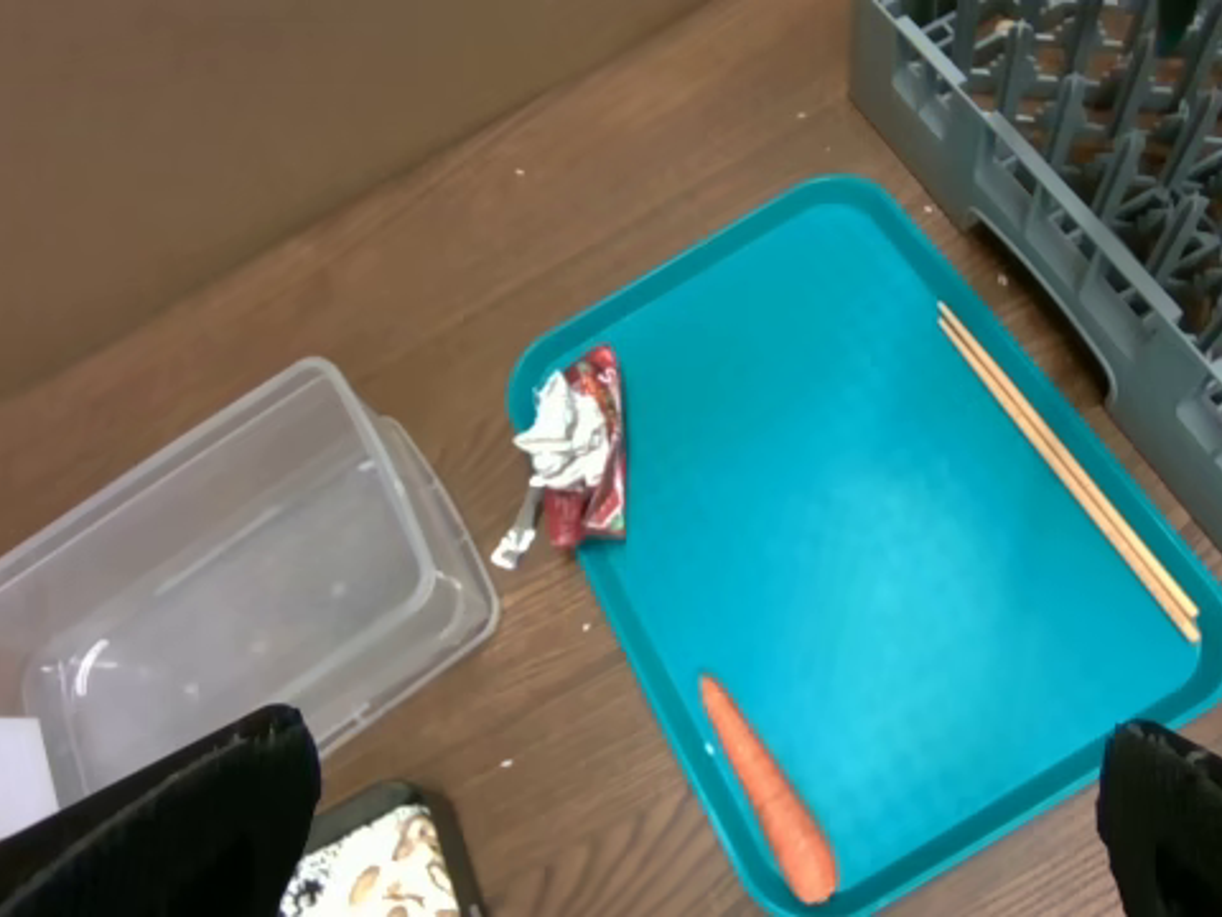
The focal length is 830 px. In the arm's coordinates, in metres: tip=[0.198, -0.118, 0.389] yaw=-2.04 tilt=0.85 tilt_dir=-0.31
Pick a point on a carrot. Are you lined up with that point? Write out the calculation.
Carrot: pixel (795, 839)
Where the gripper would land if it went straight down: (829, 783)
Gap right in the image ≈ -0.017 m
Gap up in the image ≈ -0.028 m
Image right, in the arm's axes = (cos(yaw), sin(yaw)) = (cos(-2.04), sin(-2.04)) = (-0.452, -0.892)
Image up, in the arm's axes = (-sin(yaw), cos(yaw)) = (0.892, -0.452)
Move = gap right × image right + gap up × image up = -0.017 × (-0.452, -0.892) + (-0.028) × (0.892, -0.452) = (-0.017, 0.028) m
Target = tip + move = (0.198, -0.118) + (-0.017, 0.028) = (0.181, -0.090) m
Length of the move = √((-0.017)² + 0.028²) = 0.033 m
Lined up (within 0.02 m)? 0.033 ≥ 0.02, so no
